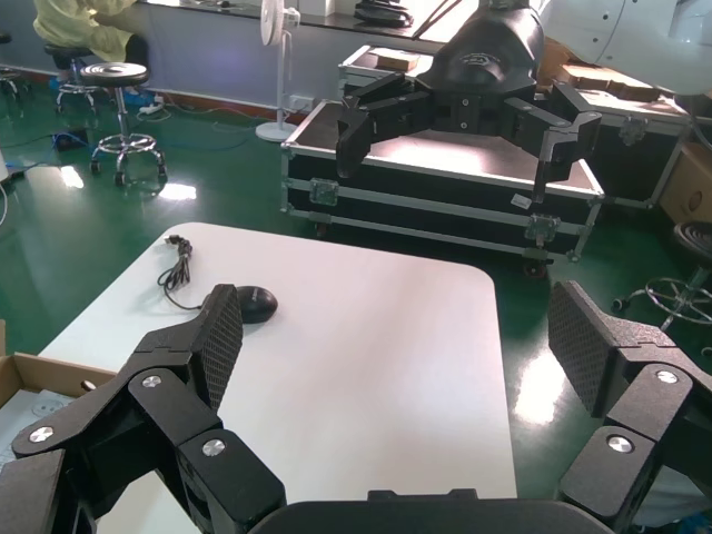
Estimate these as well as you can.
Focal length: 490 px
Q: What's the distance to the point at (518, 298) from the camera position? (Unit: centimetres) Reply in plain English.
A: The point at (518, 298) appears at a camera distance of 202.3 cm.
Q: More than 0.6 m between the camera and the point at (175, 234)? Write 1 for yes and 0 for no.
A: 1
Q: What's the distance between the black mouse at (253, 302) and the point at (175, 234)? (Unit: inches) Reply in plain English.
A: The direct distance between the black mouse at (253, 302) and the point at (175, 234) works out to 10.7 in.
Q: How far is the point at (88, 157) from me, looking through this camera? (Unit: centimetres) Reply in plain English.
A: The point at (88, 157) is at a depth of 294.1 cm.
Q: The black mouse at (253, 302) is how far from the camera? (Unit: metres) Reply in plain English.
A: The black mouse at (253, 302) appears at a camera distance of 0.675 m.
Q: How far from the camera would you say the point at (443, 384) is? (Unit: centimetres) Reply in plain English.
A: From where the picture was taken, the point at (443, 384) is about 60.8 cm away.
